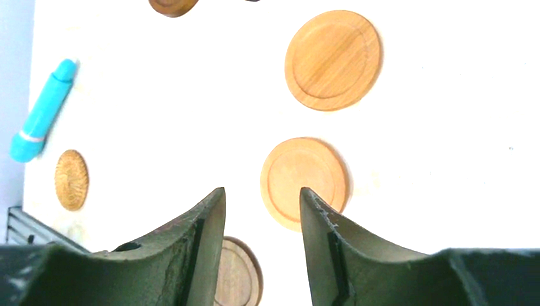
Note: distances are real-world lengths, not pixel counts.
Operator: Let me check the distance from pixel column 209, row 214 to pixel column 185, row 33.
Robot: Straight line: 31.3 centimetres.
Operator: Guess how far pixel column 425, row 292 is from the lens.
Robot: Around 3.7 centimetres.
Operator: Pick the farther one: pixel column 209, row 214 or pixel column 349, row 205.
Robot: Pixel column 349, row 205 is further away.
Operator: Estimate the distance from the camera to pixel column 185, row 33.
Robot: 34.7 centimetres, roughly.
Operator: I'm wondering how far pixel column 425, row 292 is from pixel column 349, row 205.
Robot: Straight line: 21.6 centimetres.
